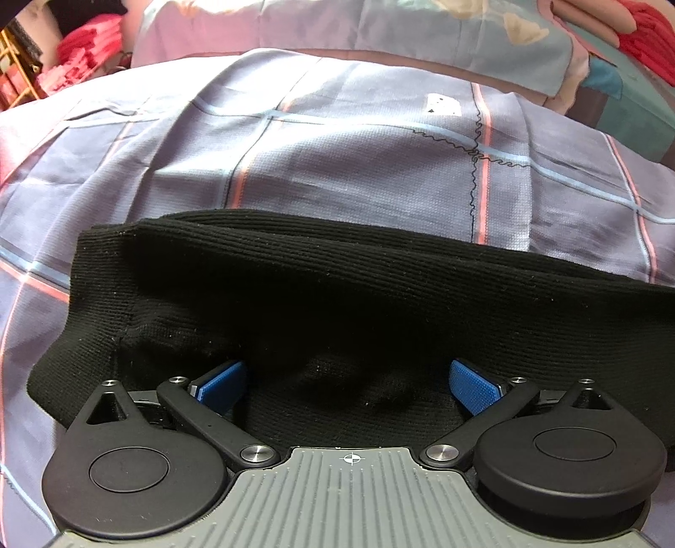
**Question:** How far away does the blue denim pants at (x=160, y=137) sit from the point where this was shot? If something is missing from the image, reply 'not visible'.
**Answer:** not visible

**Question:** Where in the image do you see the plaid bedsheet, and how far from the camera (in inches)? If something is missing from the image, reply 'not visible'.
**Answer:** (x=359, y=168), 7.3 inches

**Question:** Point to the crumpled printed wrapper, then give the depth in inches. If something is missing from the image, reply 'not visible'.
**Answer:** not visible

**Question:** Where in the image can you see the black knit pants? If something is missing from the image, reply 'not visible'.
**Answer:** (x=320, y=295)

